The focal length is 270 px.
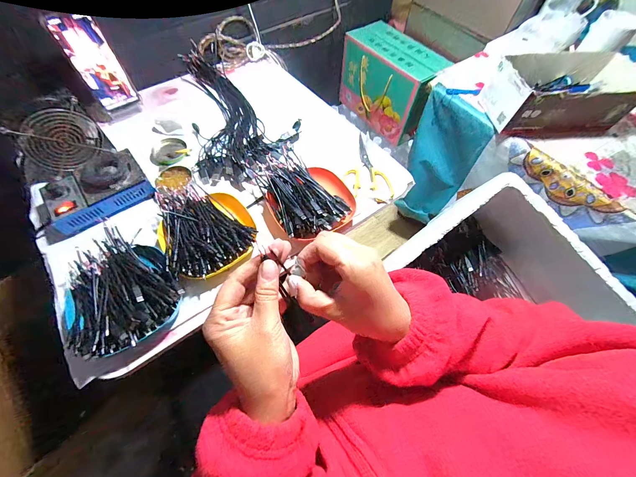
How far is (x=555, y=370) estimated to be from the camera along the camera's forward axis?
0.737ft

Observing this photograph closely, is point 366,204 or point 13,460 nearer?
point 366,204

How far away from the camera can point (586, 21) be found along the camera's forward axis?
2.104 feet

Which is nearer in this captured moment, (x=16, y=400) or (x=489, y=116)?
(x=489, y=116)

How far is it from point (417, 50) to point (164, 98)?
0.728 metres

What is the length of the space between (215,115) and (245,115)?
0.219ft

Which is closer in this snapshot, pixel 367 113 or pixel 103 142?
pixel 103 142

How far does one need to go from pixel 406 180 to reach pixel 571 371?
38.5 cm

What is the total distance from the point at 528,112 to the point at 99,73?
2.734 ft

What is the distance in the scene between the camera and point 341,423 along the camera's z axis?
272mm

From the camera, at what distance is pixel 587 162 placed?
1.745 feet

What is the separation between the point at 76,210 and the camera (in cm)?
43.2

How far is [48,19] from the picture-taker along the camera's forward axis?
17.74 inches

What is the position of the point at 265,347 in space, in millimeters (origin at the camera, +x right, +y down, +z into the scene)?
(-42, 87, 218)

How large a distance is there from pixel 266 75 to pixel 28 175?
0.533 meters

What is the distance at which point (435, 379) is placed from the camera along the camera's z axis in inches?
9.75

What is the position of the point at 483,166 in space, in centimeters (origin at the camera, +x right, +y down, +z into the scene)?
(39.6, -17.2, 65.7)

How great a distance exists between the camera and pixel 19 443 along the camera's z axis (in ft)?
2.338

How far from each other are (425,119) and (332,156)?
1.042 feet

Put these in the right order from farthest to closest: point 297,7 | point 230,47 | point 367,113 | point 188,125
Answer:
point 367,113 → point 297,7 → point 230,47 → point 188,125

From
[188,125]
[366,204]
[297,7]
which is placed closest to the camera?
[366,204]

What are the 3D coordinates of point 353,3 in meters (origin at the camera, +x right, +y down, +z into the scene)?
(0.107, -0.710, 0.827)

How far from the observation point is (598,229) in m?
0.527
